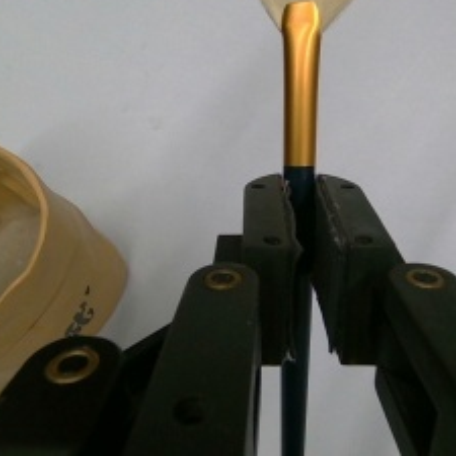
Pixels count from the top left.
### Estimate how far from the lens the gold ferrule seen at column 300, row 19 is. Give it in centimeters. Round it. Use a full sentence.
From where the picture was taken, the gold ferrule seen at column 300, row 19 is about 9 centimeters away.

